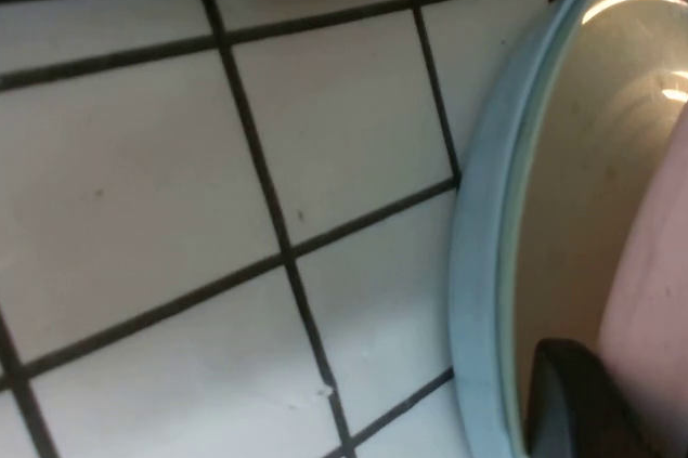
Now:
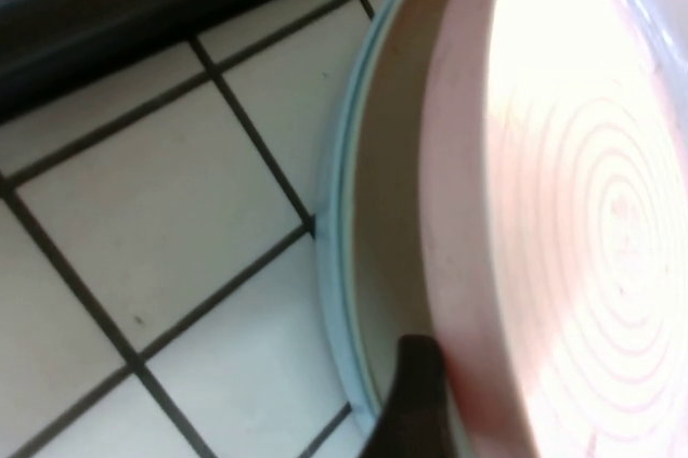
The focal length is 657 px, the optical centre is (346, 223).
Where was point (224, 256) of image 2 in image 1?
[383, 182]
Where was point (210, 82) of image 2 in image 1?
[410, 11]
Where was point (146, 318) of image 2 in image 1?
[307, 216]
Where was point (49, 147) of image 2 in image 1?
[268, 18]
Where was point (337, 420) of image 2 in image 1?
[438, 382]
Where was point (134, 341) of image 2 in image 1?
[292, 234]
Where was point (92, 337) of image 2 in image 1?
[259, 216]
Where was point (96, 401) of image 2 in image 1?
[248, 280]
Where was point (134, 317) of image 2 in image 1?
[298, 211]
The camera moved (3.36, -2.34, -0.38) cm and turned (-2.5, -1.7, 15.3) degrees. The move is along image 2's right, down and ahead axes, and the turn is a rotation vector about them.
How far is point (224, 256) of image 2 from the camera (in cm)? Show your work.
Match in image 1: (383, 182)
Lens distortion: small
Corrected for the turn = (383, 182) rotated by (2.5, 1.7, -15.3) degrees = (387, 142)
Disparity in x = 387 - 224 = 163 px
Pixels from centre = 387 - 346 = 41 px
Depth = (focal length * move right - pixels from centre * move ahead) / disparity = (657 * 3.36 - 41 * (-0.38)) / 163 = (2207.52 - (-15.58)) / 163 = 2223.1 / 163 = 13.6 cm
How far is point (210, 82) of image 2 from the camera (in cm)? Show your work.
Match in image 1: (410, 11)
Lens distortion: small
Corrected for the turn = (410, 11) rotated by (2.5, 1.7, -15.3) degrees = (367, -34)
Disparity in x = 367 - 210 = 157 px
Pixels from centre = 367 - 346 = 21 px
Depth = (focal length * move right - pixels from centre * move ahead) / disparity = (657 * 3.36 - 21 * (-0.38)) / 157 = (2207.52 - (-7.98)) / 157 = 2215.5 / 157 = 14.1 cm
